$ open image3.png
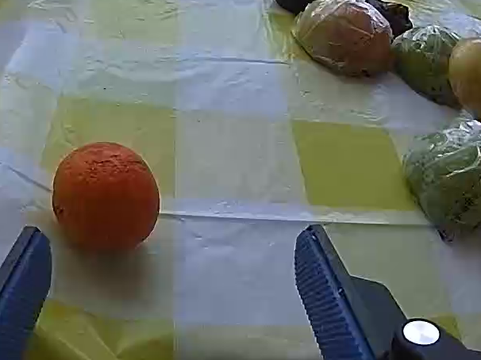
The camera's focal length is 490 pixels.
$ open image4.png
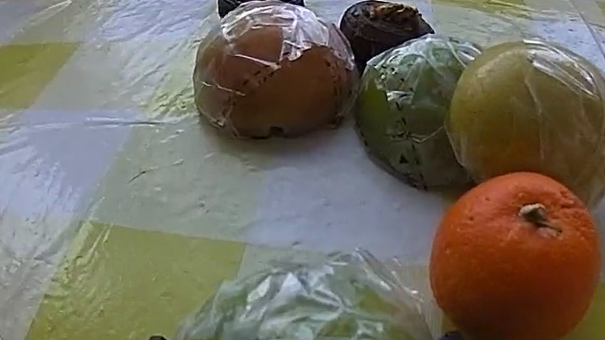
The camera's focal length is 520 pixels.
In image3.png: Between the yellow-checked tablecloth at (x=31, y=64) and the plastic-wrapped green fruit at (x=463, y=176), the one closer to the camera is the plastic-wrapped green fruit.
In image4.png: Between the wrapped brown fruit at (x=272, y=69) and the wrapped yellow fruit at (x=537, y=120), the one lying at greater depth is the wrapped brown fruit.
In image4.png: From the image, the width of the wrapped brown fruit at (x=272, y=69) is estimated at 57 mm.
